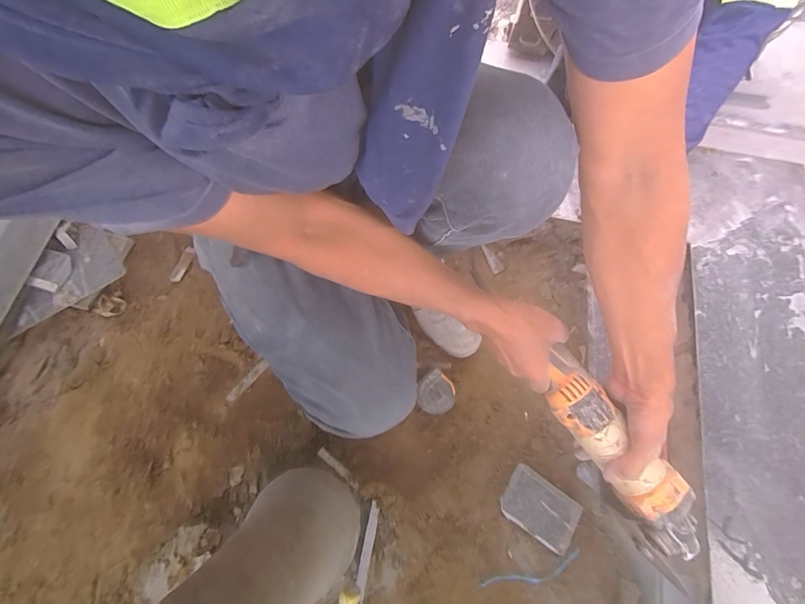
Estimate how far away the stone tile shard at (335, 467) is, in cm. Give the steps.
Endpoints: (318, 449), (358, 485)
Physical size ≈ 8.6 cm
Size in the image = sqrt((358 - 318)^2 + (485 - 449)^2) = 54 px
Focal length ≈ 350 px
Depth = focal length * physical size / size in the image = 350 * 8.6 / 54 = 55.7 cm
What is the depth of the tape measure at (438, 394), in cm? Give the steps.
Endpoints: (435, 367), (435, 415)
Physical size ≈ 8.5 cm
Size in the image = 415 - 367 = 48 px
Depth = focal length * physical size / size in the image = 350 * 8.5 / 48 = 62.0 cm
